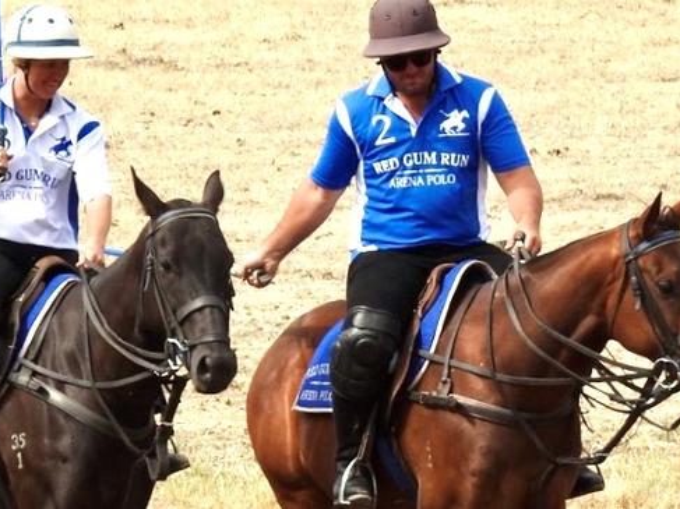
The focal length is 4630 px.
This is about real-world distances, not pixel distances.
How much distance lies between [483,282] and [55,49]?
2.30 m

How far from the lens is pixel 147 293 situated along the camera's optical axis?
1902 cm

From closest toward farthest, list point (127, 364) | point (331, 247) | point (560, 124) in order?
1. point (127, 364)
2. point (331, 247)
3. point (560, 124)

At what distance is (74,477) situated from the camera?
19.6 m

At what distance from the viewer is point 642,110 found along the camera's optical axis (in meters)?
58.2

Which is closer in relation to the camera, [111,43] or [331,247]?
[331,247]

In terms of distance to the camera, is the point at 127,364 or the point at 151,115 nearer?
the point at 127,364

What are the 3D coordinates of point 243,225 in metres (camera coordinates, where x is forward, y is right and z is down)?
(50.12, -1.04, -0.32)

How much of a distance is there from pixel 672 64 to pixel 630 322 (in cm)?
4281

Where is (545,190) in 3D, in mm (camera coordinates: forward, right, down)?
(52524, 2326, -728)

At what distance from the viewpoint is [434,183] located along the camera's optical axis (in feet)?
68.1

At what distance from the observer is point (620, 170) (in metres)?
53.7

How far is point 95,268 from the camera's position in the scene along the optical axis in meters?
20.4

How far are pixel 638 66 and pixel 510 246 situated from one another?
4128 cm

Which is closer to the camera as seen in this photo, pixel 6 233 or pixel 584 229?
pixel 6 233

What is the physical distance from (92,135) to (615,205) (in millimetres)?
30152

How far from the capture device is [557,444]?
65.9 feet

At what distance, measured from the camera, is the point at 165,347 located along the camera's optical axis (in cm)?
1879

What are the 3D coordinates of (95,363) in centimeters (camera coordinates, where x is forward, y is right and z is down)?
(1980, -104, 47)

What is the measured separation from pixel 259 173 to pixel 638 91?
25.0ft

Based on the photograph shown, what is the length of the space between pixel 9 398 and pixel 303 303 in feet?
76.8

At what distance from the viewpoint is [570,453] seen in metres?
20.2

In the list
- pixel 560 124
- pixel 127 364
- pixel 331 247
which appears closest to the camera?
pixel 127 364
